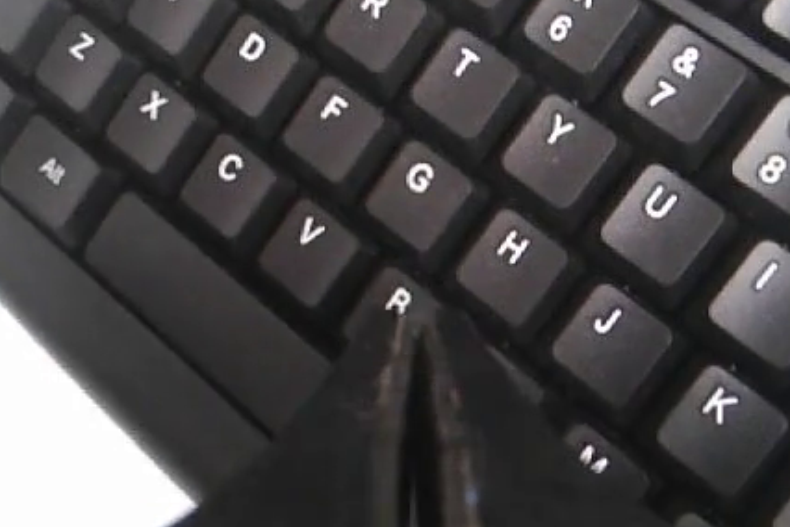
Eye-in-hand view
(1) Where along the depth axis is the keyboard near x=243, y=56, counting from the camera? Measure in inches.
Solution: 6.4
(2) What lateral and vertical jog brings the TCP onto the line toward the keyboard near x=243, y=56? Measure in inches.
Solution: left by 1.2; up by 1.4
